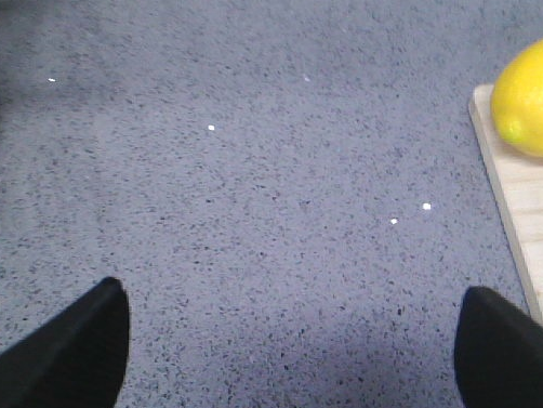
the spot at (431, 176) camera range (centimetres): 35.5
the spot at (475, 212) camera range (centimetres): 33.9
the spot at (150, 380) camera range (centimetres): 31.2
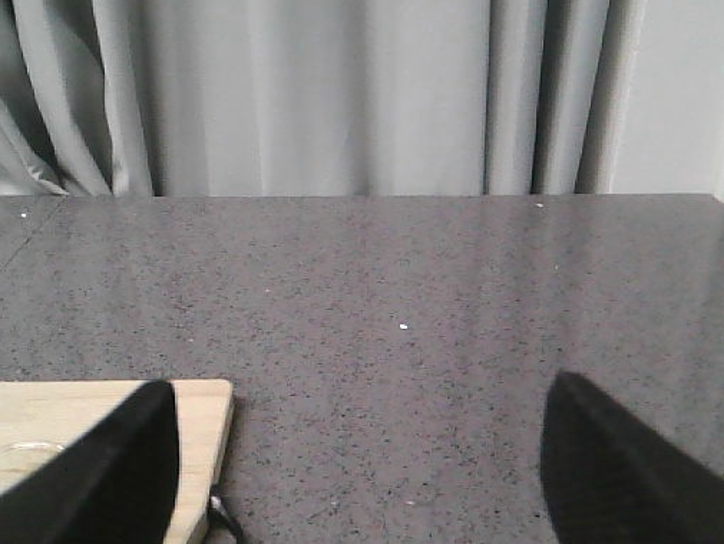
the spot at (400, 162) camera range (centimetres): 72.3
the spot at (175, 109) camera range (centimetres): 71.8
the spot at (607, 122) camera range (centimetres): 71.1
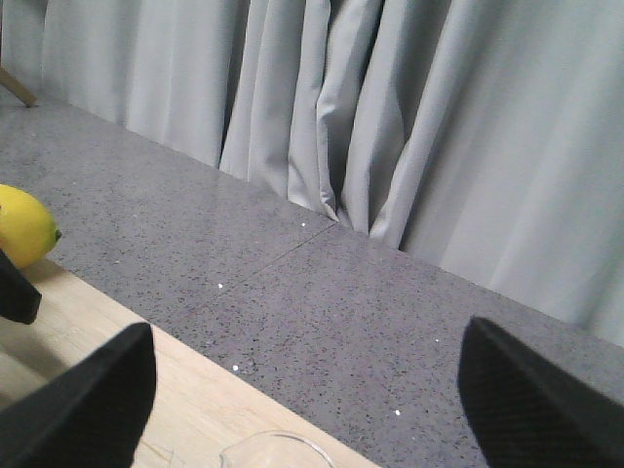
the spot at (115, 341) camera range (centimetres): 9.6
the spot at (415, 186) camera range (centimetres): 55.5
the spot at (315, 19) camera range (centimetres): 53.7
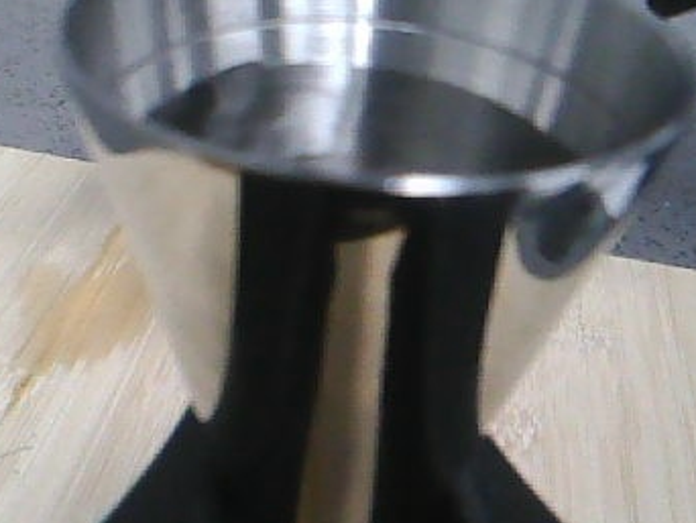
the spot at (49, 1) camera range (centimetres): 47.2
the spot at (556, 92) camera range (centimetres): 9.1
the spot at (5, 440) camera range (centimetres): 23.1
